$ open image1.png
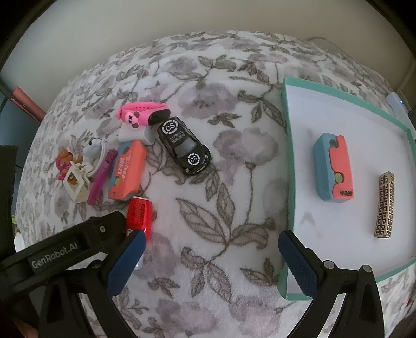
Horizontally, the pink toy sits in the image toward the left.
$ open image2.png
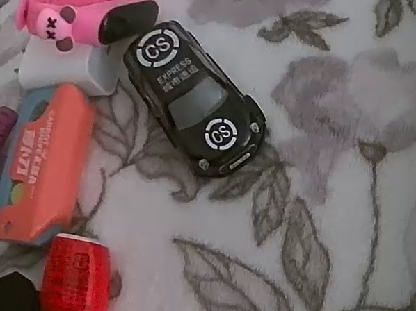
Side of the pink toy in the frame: left.
